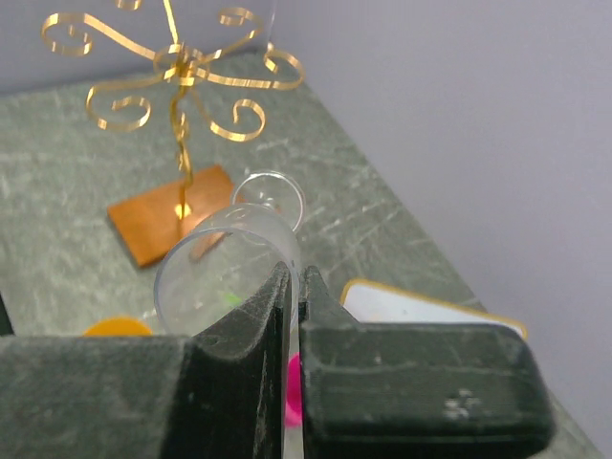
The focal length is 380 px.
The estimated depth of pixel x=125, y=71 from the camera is 81.8 cm.
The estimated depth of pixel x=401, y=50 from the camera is 67.3 cm.
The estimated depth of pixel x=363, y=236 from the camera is 74.7 cm.
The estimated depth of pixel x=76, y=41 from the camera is 71.7 cm.
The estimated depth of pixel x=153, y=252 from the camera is 59.8 cm.
